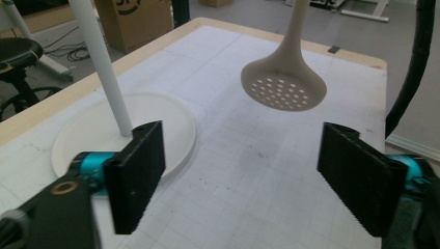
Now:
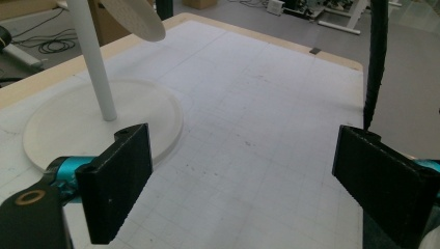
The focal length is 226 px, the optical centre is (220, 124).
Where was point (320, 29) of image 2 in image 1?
[342, 19]
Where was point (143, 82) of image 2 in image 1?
[158, 95]
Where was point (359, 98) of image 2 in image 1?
[381, 100]
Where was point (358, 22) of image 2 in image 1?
[386, 8]
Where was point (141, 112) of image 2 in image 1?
hidden
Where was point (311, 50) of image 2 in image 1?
[330, 49]
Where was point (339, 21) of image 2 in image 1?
[365, 8]
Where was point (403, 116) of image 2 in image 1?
[438, 110]
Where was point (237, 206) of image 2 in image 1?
[248, 222]
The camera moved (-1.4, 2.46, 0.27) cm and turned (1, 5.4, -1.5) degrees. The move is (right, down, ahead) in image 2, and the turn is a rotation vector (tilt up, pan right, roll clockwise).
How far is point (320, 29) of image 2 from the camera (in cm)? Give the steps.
Match in image 1: (342, 19)
Lens distortion: small
With the camera's turn undone = (342, 19) rotated by (-1, -5.4, 1.5) degrees = (317, 31)
Parallax in x = 317 - 320 = -3 px, too small to triangulate
Depth by eye ≈ 279.9 cm
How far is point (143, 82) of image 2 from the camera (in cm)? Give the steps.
Match in image 1: (158, 95)
Lens distortion: small
With the camera's turn undone = (158, 95) rotated by (-1, -5.4, 1.5) degrees = (135, 96)
Parallax in y = 96 - 82 = 14 px
Pixels from centre = 96 - 124 = -28 px
Depth = (focal length * move down - pixels from centre * move ahead) / parallax = (226 * 2.46 - (-28) * 0.27) / 14 = (555.96 - (-7.56)) / 14 = 563.52 / 14 = 40.3 cm
